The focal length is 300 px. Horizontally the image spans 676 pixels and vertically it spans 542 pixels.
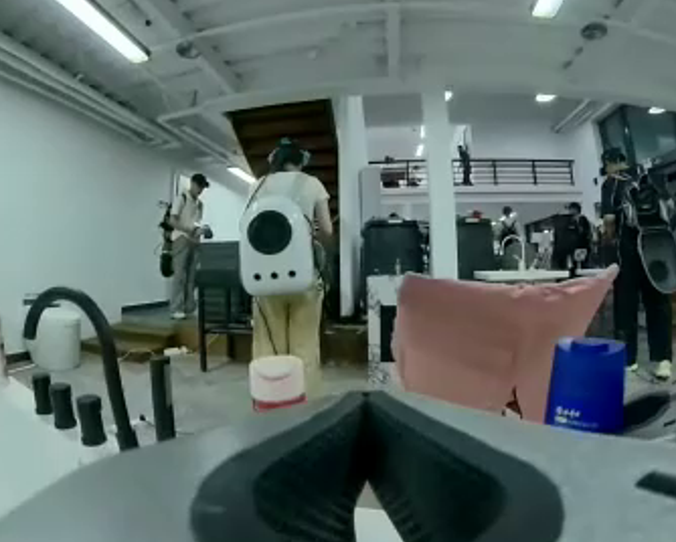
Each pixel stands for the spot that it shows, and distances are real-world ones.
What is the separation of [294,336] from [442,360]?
860 mm

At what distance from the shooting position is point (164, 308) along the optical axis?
4019 millimetres

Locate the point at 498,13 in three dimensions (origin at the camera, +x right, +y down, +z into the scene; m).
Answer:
(1.269, -2.050, 1.746)

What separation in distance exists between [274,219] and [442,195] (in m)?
1.81

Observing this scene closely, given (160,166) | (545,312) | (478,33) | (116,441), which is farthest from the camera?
(160,166)

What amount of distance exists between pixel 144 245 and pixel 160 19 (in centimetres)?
291.8

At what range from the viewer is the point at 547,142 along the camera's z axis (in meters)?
5.37

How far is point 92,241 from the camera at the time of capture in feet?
9.81

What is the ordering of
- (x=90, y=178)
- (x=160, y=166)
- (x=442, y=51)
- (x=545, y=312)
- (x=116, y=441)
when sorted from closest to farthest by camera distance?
(x=116, y=441) < (x=545, y=312) < (x=442, y=51) < (x=90, y=178) < (x=160, y=166)

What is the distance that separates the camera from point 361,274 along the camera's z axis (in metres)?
3.11

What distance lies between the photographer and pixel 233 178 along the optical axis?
5.20m

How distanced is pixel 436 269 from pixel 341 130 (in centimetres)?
176.8

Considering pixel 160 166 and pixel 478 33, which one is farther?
pixel 160 166

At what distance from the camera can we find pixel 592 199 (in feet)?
17.38

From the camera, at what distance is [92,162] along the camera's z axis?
9.383ft

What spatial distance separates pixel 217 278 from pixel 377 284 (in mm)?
1305

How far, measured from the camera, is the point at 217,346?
2856 millimetres

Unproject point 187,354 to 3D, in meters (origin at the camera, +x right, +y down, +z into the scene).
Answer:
(-1.488, 0.846, 2.869)

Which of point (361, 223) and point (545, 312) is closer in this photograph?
point (545, 312)

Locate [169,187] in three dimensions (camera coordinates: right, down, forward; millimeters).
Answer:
(-2555, -1215, 4199)

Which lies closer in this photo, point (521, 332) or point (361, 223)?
point (521, 332)

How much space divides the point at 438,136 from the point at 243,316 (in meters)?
2.46

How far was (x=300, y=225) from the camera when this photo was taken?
4.026 feet
